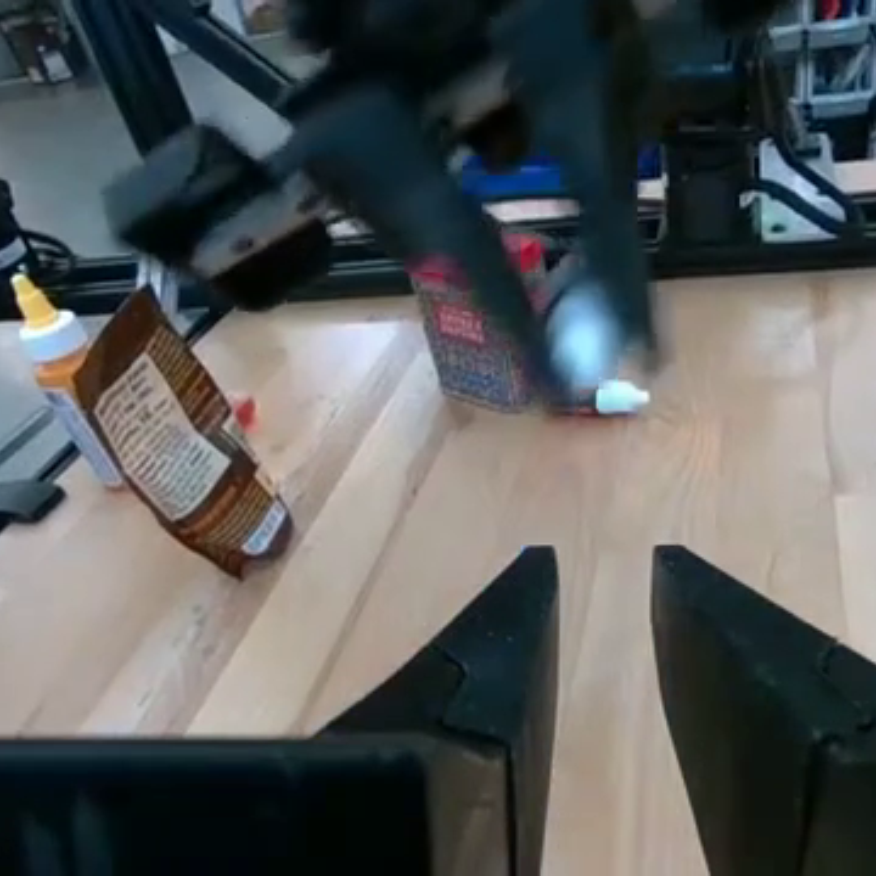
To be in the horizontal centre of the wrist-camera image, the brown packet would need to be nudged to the right.
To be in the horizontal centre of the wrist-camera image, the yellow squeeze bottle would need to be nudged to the right.
